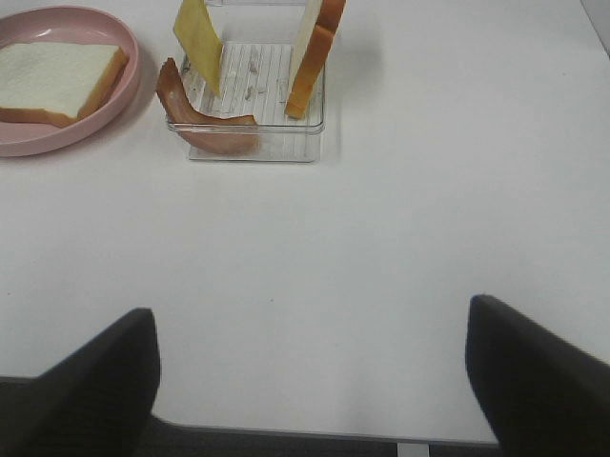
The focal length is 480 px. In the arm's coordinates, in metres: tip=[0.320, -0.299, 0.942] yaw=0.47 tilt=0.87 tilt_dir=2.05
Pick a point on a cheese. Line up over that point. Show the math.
Cheese: pixel (193, 29)
Going straight down, the gripper lands at: (302, 420)
Gap right in the picture ≈ -0.101 m
Gap up in the picture ≈ 0.341 m
Picture right, in the arm's axes = (cos(yaw), sin(yaw)) = (cos(0.47), sin(0.47)) = (0.892, 0.453)
Picture up, in the arm's axes = (-sin(yaw), cos(yaw)) = (-0.453, 0.892)
Move = gap right · picture right + gap up · picture up = -0.101 · (0.892, 0.453) + 0.341 · (-0.453, 0.892) = (-0.245, 0.258) m
Target = tip + move = (0.320, -0.299) + (-0.245, 0.258) = (0.075, -0.041) m
Length of the move = √((-0.245)² + 0.258²) = 0.356 m
Lined up already (within 0.02 m)? 0.356 ≥ 0.02, so no
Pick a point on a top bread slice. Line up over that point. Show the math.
Top bread slice: pixel (320, 19)
Going straight down, the gripper lands at: (302, 420)
Gap right in the picture ≈ 0.016 m
Gap up in the picture ≈ 0.283 m
Picture right, in the arm's axes = (cos(yaw), sin(yaw)) = (cos(0.47), sin(0.47)) = (0.892, 0.453)
Picture up, in the arm's axes = (-sin(yaw), cos(yaw)) = (-0.453, 0.892)
Move = gap right · picture right + gap up · picture up = 0.016 · (0.892, 0.453) + 0.283 · (-0.453, 0.892) = (-0.114, 0.260) m
Target = tip + move = (0.320, -0.299) + (-0.114, 0.260) = (0.206, -0.039) m
Length of the move = √((-0.114)² + 0.260²) = 0.284 m
Lined up already (within 0.02 m)? 0.284 ≥ 0.02, so no
